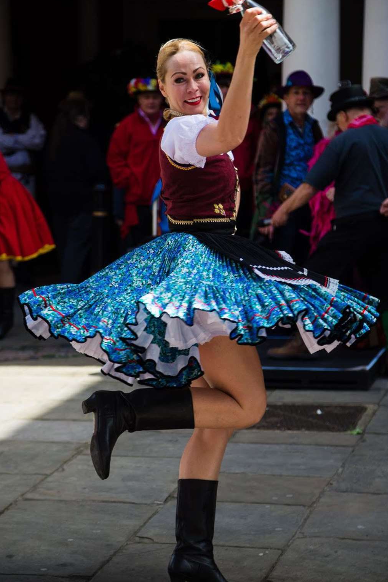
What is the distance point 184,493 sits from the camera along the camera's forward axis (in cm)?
603

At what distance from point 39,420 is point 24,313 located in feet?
15.0

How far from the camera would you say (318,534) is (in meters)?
6.94

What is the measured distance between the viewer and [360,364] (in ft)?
38.4

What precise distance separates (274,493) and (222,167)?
93.4 inches

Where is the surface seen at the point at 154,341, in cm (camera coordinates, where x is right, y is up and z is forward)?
(-12, -15, 554)

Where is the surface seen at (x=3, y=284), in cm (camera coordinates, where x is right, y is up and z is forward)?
(-151, 5, 1470)

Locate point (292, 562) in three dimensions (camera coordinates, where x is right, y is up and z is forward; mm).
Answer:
(341, -940, 6443)

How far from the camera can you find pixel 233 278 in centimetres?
560

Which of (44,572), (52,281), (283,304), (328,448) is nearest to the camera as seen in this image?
(283,304)

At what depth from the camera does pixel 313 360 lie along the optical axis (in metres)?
12.1

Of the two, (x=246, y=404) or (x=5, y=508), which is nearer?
(x=246, y=404)

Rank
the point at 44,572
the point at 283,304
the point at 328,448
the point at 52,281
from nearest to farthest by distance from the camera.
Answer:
the point at 283,304 < the point at 44,572 < the point at 328,448 < the point at 52,281

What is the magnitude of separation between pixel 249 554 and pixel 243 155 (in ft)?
29.7

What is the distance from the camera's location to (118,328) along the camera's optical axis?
17.9ft

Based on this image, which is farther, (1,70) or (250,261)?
(1,70)

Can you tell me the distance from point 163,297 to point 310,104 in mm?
8603

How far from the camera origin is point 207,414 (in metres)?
5.73

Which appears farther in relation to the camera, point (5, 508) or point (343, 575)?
point (5, 508)

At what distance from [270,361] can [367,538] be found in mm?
5301

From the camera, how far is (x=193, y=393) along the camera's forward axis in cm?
578

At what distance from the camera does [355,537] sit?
6873mm

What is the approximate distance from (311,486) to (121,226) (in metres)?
8.47
